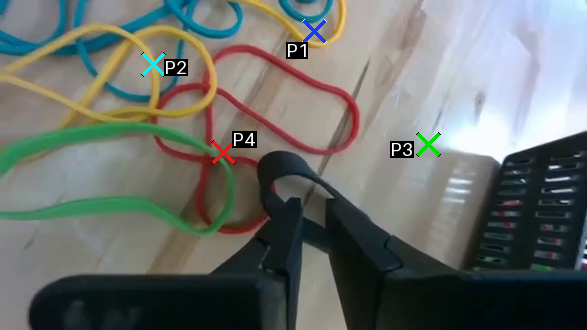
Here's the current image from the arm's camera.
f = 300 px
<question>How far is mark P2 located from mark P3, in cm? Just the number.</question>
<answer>14</answer>
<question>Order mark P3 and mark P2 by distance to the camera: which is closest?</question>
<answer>mark P2</answer>
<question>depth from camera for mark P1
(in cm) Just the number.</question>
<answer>14</answer>
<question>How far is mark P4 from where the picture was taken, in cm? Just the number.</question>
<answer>12</answer>
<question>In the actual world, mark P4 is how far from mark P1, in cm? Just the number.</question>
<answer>7</answer>
